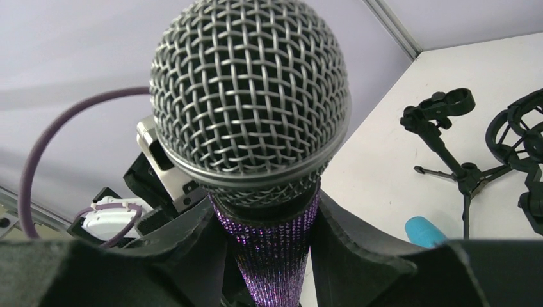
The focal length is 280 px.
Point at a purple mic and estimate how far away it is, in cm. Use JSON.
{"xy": [251, 98], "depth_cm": 6.3}
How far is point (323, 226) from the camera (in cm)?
10.1
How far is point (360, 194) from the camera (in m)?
0.624
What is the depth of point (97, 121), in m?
0.705
